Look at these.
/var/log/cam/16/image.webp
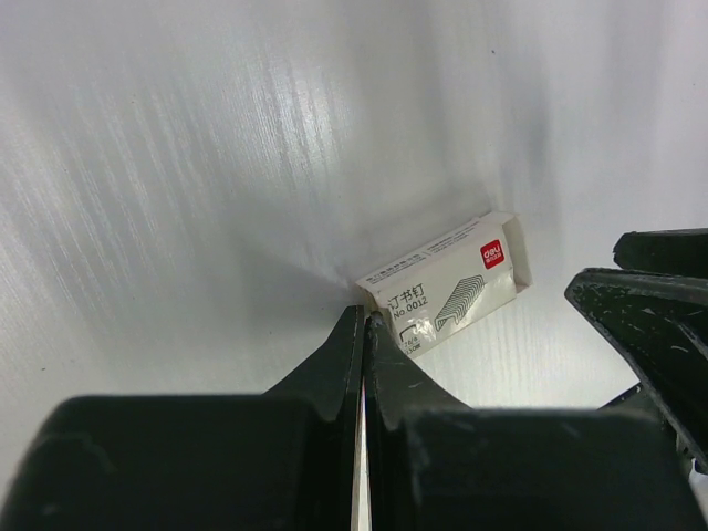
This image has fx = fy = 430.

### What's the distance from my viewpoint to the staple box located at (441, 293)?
14.3 centimetres.

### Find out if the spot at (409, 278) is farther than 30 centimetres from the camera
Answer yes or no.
No.

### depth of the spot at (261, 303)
13.4 centimetres.

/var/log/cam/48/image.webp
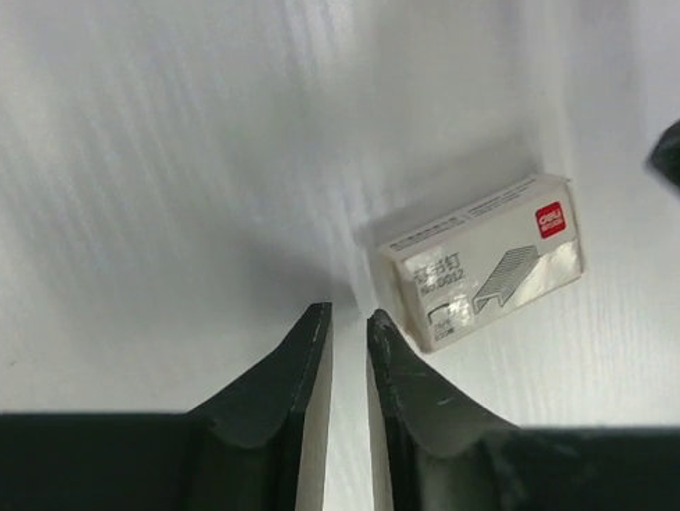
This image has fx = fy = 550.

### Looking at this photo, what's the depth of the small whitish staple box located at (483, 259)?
14.4 centimetres.

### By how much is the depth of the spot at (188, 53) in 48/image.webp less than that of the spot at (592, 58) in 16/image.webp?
4.4 centimetres.

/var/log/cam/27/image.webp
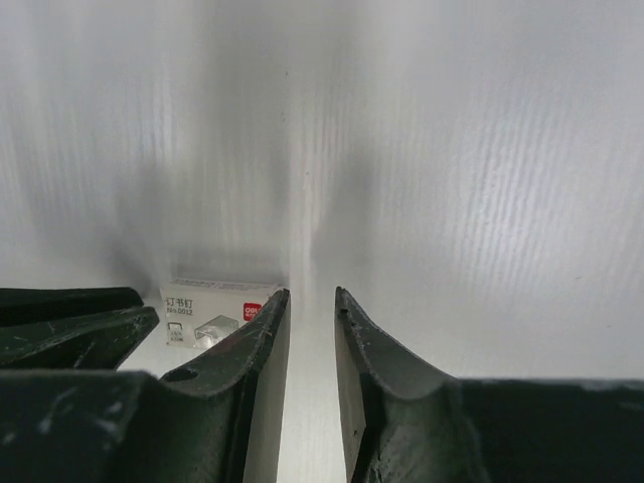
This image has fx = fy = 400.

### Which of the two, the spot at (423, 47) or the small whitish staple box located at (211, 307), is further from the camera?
The small whitish staple box located at (211, 307).

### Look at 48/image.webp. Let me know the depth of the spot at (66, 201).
12.1 centimetres.

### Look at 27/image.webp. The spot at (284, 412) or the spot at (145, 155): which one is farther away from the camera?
The spot at (284, 412).

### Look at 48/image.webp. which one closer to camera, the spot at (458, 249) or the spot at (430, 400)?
The spot at (430, 400).

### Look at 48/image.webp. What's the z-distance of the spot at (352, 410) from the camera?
16.6 centimetres.

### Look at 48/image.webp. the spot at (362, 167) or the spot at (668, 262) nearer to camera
The spot at (362, 167).

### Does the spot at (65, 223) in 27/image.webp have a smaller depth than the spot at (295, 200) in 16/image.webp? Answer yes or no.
No.

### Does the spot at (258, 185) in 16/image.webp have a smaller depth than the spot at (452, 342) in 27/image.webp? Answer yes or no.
Yes.

